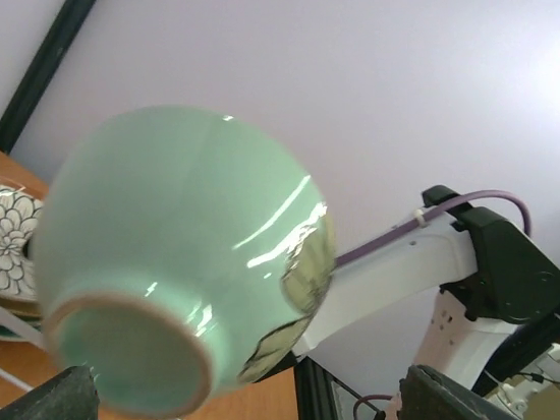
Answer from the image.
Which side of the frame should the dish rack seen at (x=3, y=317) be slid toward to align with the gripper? right
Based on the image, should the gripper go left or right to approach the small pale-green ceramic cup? left
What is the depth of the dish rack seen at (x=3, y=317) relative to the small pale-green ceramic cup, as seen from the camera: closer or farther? farther
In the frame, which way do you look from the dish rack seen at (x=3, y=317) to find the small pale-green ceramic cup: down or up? up
